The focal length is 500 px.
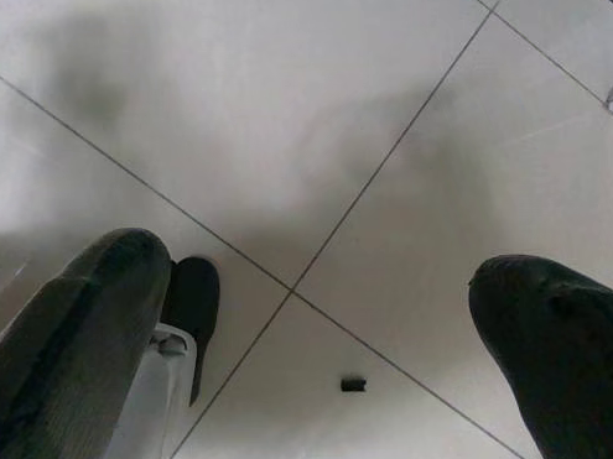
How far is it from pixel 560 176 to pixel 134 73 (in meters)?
0.580

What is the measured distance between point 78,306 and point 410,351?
61.8 cm

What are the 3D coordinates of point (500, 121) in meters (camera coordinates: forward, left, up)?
(0.688, -0.262, 0.146)

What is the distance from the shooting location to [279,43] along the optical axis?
0.637 metres

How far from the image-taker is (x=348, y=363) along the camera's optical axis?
0.628 m

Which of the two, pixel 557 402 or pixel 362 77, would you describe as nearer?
pixel 557 402

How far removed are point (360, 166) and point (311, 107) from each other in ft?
0.327

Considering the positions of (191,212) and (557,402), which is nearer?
(557,402)

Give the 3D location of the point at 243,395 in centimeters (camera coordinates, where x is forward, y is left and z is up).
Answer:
(61.0, 7.8, -20.3)

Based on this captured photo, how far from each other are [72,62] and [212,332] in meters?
0.377

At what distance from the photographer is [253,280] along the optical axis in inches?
24.48

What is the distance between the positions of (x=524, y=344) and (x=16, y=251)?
0.628 m

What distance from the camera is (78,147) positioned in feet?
1.964

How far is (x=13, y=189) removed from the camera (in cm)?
58.5

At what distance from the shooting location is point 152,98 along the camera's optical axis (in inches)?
24.13

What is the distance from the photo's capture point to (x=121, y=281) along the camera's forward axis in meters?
0.079

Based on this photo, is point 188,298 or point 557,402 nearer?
point 557,402

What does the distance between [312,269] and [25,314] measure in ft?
1.872

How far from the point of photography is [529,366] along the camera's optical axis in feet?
0.279

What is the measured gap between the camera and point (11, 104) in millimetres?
590

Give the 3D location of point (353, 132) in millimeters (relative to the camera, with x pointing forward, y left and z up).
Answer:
(649, -60, 125)
